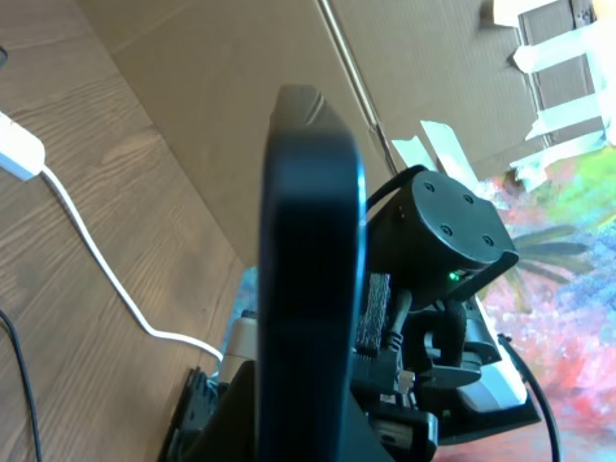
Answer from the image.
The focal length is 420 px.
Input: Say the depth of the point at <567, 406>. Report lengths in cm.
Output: 133.1 centimetres
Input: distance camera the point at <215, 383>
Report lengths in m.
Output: 0.743 metres
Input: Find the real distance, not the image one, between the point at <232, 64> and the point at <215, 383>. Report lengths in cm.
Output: 62.8 centimetres
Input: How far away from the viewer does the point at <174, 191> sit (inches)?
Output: 35.1 inches
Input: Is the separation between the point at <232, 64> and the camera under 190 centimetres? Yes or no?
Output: yes
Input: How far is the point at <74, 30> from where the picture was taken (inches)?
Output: 30.0 inches
